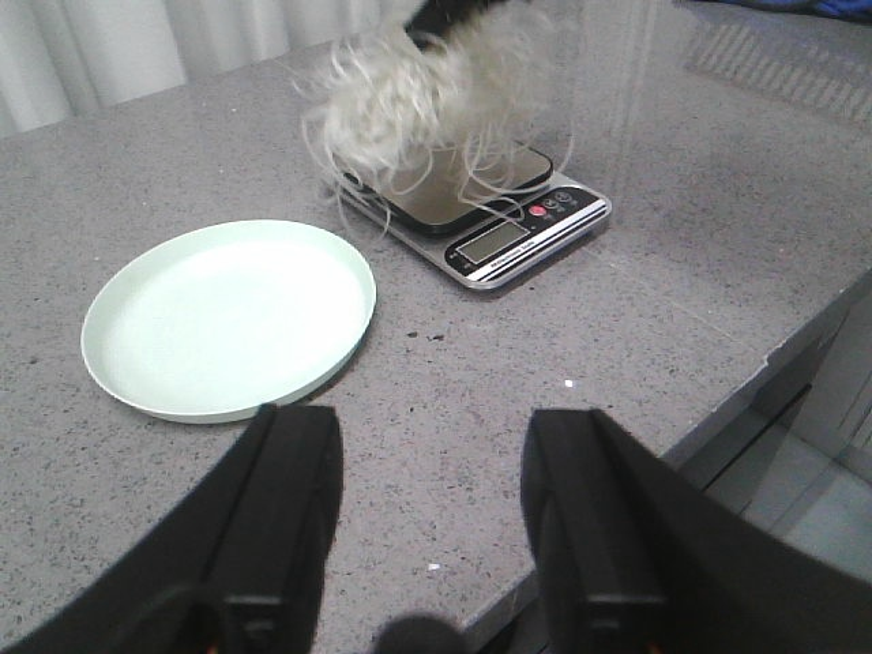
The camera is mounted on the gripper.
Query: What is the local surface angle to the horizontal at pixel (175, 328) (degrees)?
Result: 1
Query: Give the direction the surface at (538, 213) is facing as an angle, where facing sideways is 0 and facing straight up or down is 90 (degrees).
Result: 87
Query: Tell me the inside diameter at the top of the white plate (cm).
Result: 17.5
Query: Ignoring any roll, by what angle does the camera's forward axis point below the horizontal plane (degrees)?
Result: 44
